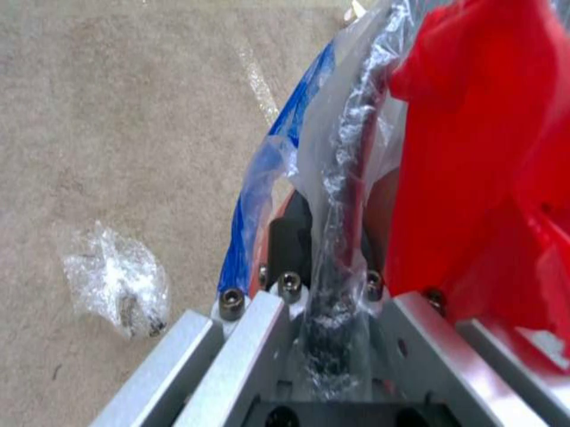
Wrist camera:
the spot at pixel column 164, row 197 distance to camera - 0.490m
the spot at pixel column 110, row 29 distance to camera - 0.551m
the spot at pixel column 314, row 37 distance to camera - 0.802m
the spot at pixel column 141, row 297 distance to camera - 0.386m
